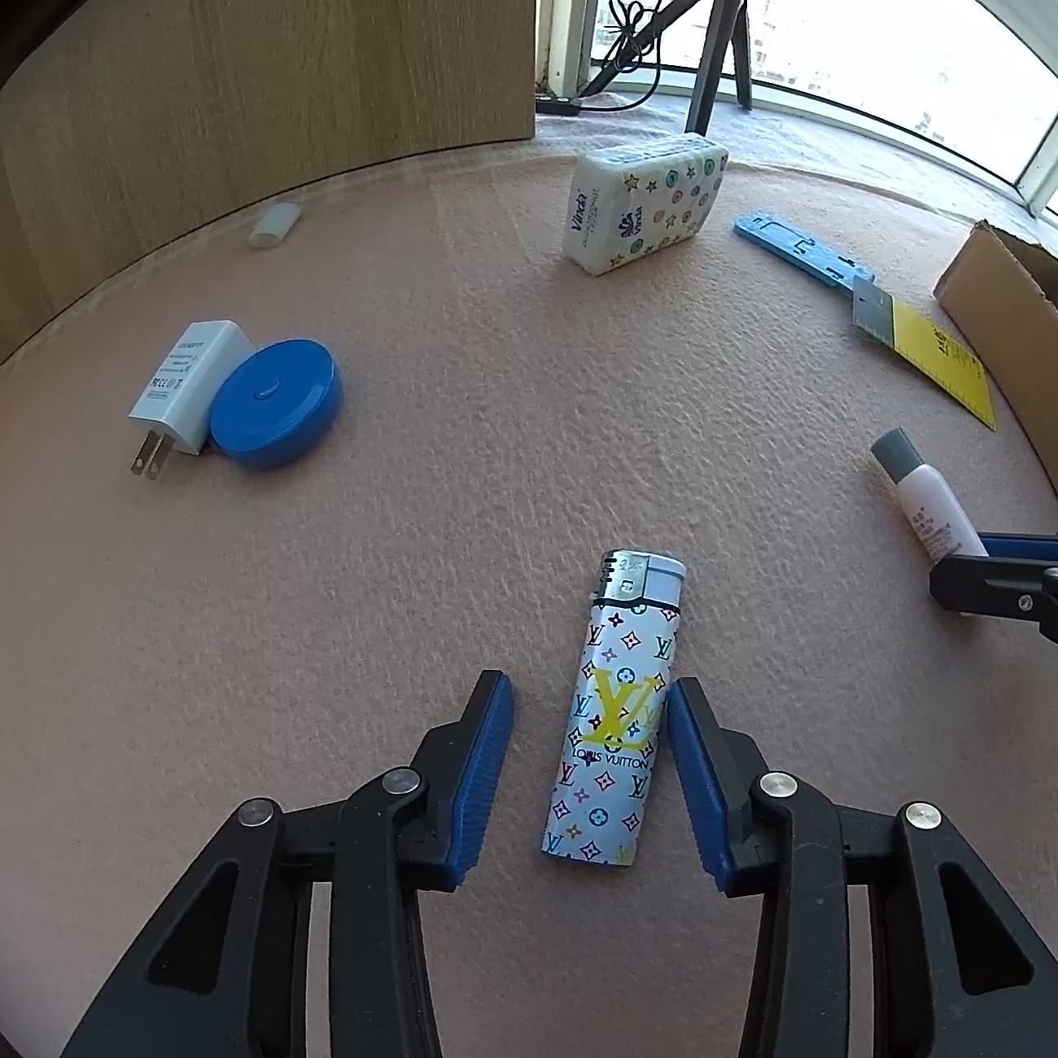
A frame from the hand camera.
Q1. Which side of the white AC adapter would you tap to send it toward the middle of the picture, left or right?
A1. left

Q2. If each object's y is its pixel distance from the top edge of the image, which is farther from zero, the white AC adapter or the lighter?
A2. the lighter

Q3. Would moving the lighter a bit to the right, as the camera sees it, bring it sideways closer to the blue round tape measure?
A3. no

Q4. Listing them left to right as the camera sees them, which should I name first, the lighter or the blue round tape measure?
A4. the blue round tape measure

